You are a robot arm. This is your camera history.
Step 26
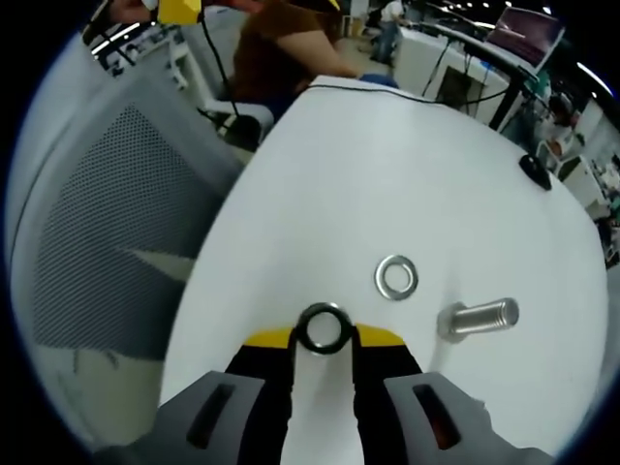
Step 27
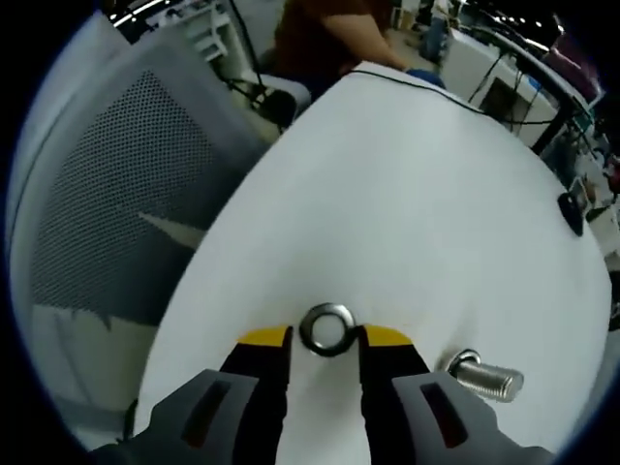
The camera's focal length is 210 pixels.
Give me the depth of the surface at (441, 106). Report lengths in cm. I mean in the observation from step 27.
From where the picture was taken, the surface at (441, 106) is about 21.3 centimeters away.
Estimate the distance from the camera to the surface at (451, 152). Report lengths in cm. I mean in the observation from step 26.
Measured from the camera, the surface at (451, 152) is 21.7 centimeters away.
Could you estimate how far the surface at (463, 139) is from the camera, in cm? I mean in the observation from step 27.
The camera is separated from the surface at (463, 139) by 18.6 centimeters.
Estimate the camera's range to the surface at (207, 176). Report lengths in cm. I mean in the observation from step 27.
The range from the camera to the surface at (207, 176) is 19.5 centimeters.
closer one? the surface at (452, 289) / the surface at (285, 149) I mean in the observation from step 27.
Of the two, the surface at (452, 289) and the surface at (285, 149), the one nearest the camera is the surface at (452, 289).
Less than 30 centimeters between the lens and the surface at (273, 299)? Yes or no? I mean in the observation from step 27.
Yes
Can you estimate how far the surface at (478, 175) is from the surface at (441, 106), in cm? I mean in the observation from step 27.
The segment joining the surface at (441, 106) and the surface at (478, 175) has a length of 13.2 centimeters.
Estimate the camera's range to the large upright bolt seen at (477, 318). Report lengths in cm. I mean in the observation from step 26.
The distance from the camera to the large upright bolt seen at (477, 318) is 9.3 centimeters.
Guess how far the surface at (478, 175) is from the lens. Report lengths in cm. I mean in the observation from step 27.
The camera depth at the surface at (478, 175) is 16.6 centimeters.
